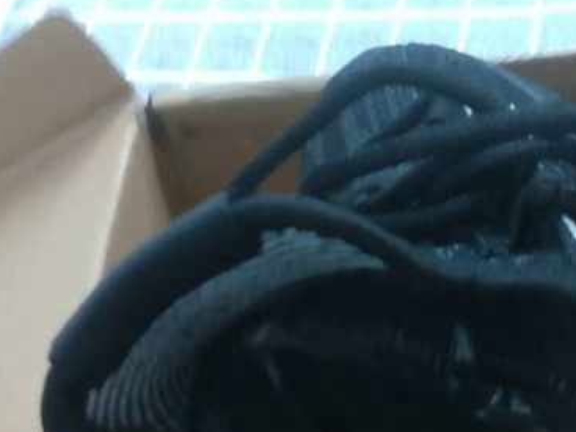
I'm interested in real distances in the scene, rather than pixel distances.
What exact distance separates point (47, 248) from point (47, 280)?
16 mm

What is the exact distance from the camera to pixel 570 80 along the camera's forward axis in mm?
332

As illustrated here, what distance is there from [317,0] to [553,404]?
0.482m

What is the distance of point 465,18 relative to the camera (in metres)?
0.534

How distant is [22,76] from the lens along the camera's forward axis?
14.87 inches

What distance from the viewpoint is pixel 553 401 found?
11.3 centimetres

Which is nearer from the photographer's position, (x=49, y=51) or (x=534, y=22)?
(x=49, y=51)

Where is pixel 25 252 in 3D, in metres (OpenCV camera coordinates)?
(-0.099, 0.014, 0.367)

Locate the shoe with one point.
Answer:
(440, 322)

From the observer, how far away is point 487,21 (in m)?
0.528

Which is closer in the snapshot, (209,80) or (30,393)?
(30,393)

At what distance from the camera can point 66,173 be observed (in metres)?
0.373

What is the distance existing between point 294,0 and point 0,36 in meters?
0.190

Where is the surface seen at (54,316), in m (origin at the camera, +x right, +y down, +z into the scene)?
(-0.079, 0.034, 0.329)

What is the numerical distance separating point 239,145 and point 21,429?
0.138 m

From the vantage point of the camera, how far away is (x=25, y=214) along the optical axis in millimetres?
382

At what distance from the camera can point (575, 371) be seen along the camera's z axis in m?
0.112
